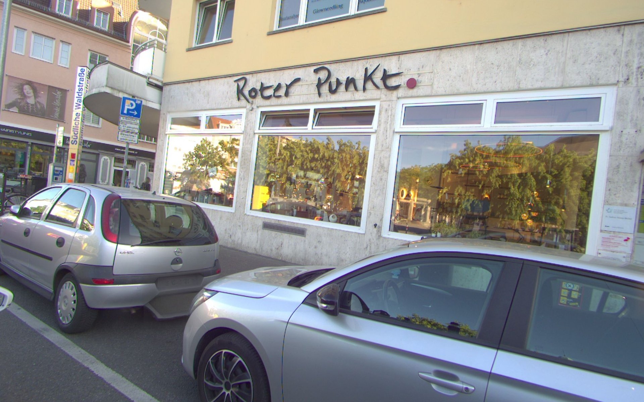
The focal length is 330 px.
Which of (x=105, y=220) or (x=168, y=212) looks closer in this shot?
(x=105, y=220)

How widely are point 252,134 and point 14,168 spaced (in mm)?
28122

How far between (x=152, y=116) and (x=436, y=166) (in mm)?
9716

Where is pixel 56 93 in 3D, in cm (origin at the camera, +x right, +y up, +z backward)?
(-1780, 750, -2210)

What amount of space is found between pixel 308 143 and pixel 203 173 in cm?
520

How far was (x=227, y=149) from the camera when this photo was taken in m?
15.6

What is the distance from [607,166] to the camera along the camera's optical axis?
189 inches

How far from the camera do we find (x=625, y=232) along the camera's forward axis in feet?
15.2

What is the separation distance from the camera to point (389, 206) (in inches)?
253

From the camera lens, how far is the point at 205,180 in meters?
9.59

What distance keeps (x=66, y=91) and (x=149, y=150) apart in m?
6.00

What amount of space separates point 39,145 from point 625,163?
95.6 ft

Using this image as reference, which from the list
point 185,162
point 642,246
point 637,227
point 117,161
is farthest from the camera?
point 117,161

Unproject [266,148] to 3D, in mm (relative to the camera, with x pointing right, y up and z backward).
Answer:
(-1474, 1543, -8577)

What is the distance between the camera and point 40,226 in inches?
144

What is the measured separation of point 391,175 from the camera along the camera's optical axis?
641cm

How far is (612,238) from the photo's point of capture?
15.4 feet

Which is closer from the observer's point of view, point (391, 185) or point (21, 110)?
point (391, 185)

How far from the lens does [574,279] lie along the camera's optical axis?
149cm

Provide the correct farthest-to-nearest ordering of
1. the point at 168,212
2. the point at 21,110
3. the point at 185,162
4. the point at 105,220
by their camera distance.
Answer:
the point at 21,110
the point at 185,162
the point at 168,212
the point at 105,220

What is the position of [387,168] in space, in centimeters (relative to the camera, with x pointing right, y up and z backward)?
(125, 78, -641)

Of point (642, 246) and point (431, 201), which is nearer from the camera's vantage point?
point (642, 246)

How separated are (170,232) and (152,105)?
305 inches
